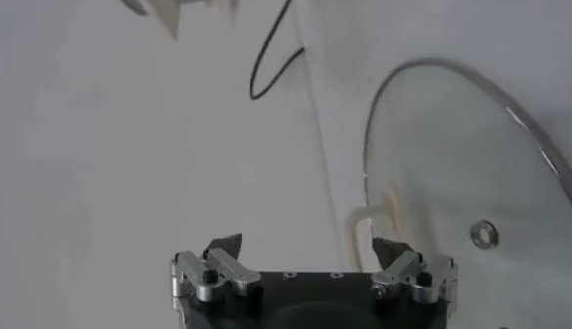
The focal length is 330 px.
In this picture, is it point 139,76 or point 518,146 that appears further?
point 139,76

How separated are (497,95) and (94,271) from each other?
2.188 ft

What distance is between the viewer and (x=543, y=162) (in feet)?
0.466

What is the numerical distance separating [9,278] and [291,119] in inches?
22.89

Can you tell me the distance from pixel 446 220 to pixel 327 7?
0.315 meters

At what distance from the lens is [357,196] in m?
0.445

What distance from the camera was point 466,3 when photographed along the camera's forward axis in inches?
6.67

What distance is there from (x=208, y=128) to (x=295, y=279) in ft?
1.626

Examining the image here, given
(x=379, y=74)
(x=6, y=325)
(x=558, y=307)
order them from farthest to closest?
(x=6, y=325) → (x=379, y=74) → (x=558, y=307)

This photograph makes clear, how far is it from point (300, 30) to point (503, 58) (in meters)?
0.528

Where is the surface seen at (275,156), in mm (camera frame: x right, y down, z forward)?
(-20, -15, 628)

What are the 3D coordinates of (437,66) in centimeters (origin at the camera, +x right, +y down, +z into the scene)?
(9.6, -6.2, 20.4)

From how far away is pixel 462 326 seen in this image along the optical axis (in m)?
0.232

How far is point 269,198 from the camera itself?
2.047 feet

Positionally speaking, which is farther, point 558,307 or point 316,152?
point 316,152

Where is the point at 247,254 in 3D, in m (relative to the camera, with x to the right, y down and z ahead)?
(-0.074, 0.170, 0.616)

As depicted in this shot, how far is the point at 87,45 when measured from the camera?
0.601 metres

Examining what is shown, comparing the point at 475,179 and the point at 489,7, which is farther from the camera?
the point at 475,179

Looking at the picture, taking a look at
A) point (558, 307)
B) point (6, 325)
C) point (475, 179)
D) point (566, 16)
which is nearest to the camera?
point (566, 16)

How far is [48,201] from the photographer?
1.923 feet

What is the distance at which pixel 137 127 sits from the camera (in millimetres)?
606

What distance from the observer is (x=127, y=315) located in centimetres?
59.3

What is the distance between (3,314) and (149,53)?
531mm
